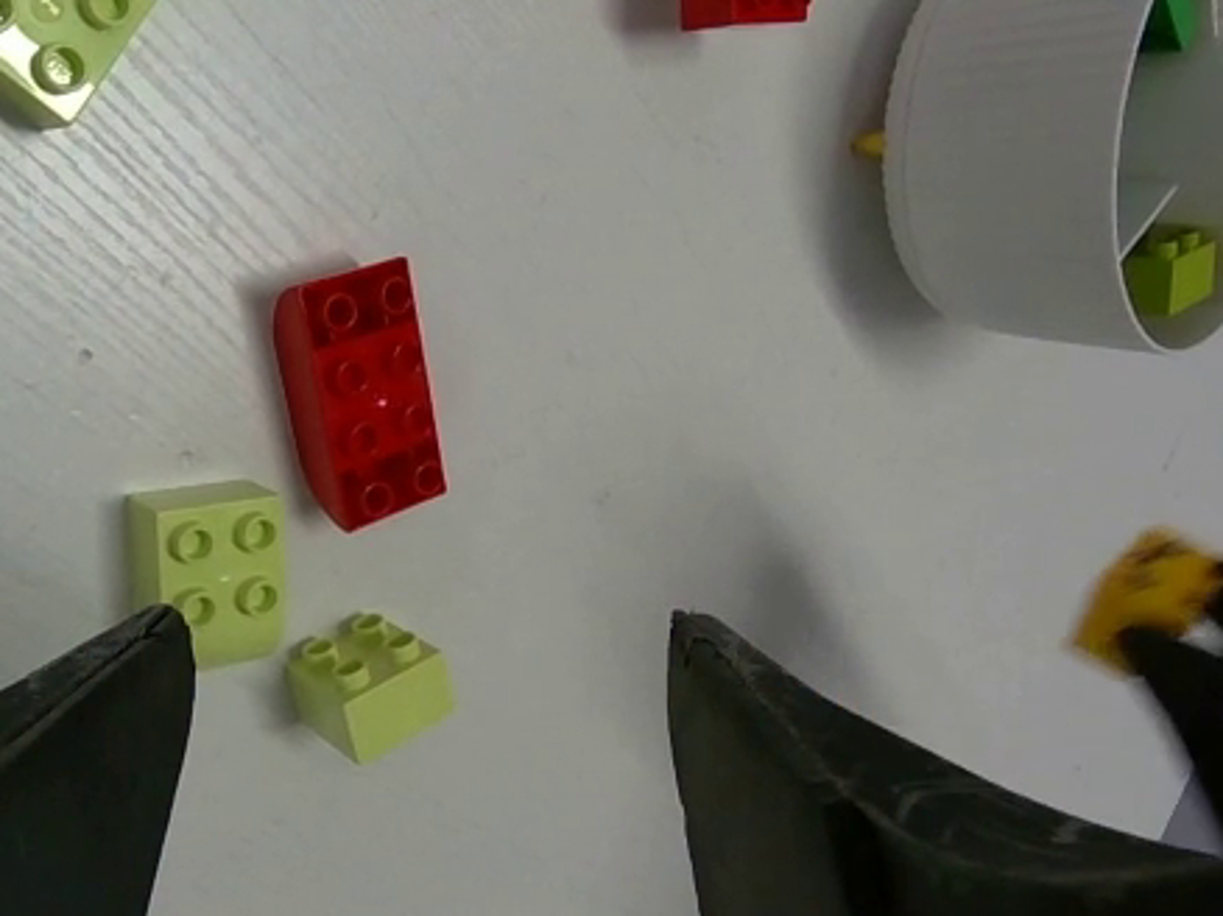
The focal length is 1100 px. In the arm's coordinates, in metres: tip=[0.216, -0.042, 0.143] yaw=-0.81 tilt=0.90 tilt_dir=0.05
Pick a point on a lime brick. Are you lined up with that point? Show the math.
Lime brick: at (202, 543)
Where the gripper would land if lowered straight down: (78, 473)
Gap right in the image ≈ 0.020 m
Gap up in the image ≈ -0.016 m
Image right, in the arm's axes = (cos(yaw), sin(yaw)) = (cos(-0.81), sin(-0.81)) = (0.689, -0.724)
Image up, in the arm's axes = (-sin(yaw), cos(yaw)) = (0.724, 0.689)
Move = gap right · image right + gap up · image up = 0.020 · (0.689, -0.724) + (-0.016) · (0.724, 0.689) = (0.002, -0.026) m
Goal = tip + move = (0.216, -0.042) + (0.002, -0.026) = (0.218, -0.068) m
Length of the move = √(0.002² + (-0.026)²) = 0.026 m
Lined up (within 0.02 m)? 0.026 ≥ 0.02, so no
